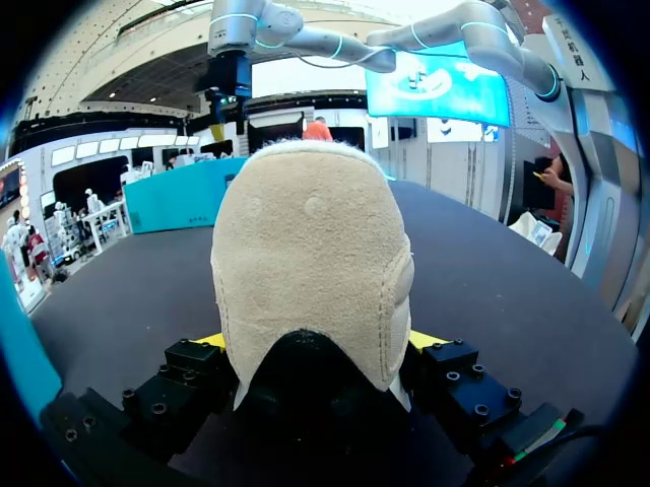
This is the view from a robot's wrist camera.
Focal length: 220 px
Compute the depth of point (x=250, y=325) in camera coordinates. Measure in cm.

Around 6.0 cm.

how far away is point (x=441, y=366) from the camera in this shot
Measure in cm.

6.0 cm from the camera.

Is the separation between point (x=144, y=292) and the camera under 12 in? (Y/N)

Y

